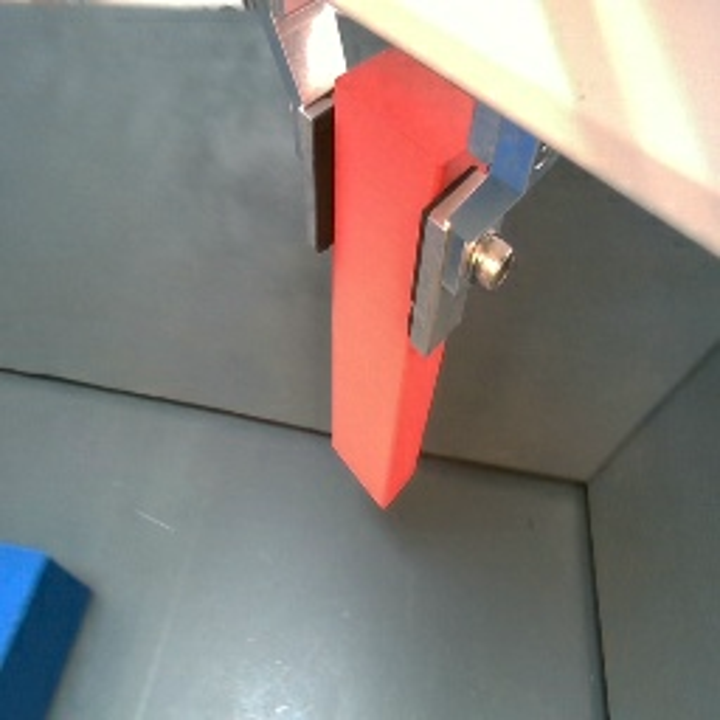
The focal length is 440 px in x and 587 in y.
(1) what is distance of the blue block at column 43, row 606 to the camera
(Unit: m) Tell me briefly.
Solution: 0.237 m.
